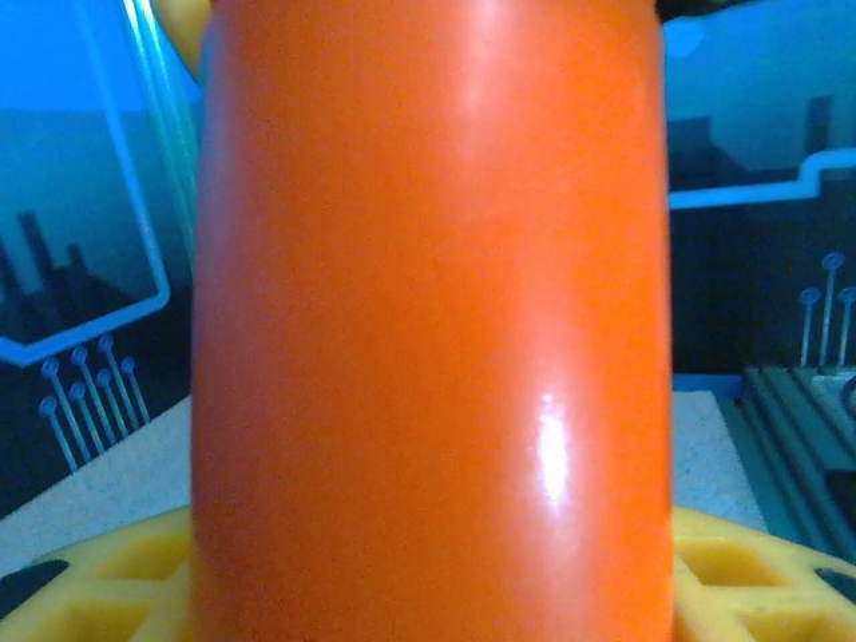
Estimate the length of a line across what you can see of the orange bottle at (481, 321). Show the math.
Physical size ~ 5.1 cm
Opposite edges: (194, 321), (669, 321)
Size in pixels = 669 - 194 = 475 px
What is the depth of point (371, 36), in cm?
4.8
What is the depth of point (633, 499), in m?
0.050
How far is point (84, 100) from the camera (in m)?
0.631
